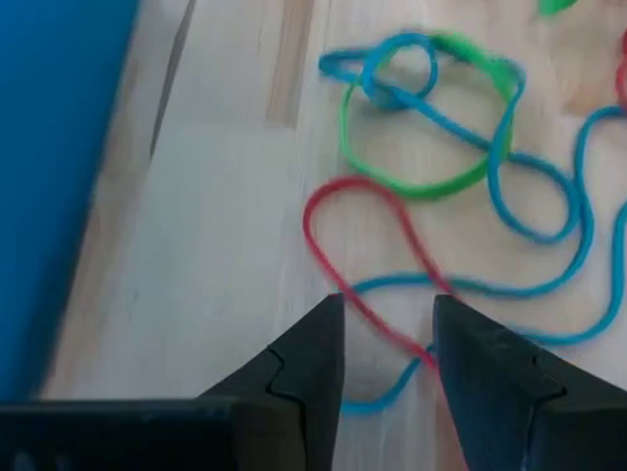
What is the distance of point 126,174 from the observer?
13.4cm

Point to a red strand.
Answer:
[413,343]

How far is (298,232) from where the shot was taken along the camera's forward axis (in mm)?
123

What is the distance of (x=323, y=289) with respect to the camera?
0.117 m

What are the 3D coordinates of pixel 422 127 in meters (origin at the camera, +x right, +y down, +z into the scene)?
(0.036, -0.035, 0.135)

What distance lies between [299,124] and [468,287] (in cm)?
7.3

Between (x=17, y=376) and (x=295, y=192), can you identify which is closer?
(x=17, y=376)

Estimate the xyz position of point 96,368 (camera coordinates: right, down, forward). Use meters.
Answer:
(-0.055, 0.034, 0.113)

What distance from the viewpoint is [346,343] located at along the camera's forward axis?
0.363 feet

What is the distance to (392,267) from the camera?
11.8cm

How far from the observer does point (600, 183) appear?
4.86 inches

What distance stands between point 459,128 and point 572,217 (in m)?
0.044

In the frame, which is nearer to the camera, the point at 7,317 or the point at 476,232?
the point at 7,317

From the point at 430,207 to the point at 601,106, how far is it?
0.073 metres

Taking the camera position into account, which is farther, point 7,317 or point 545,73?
point 545,73

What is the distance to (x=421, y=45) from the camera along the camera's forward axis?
0.452 ft

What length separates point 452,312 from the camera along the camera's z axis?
0.300 feet

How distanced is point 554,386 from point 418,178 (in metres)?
0.080
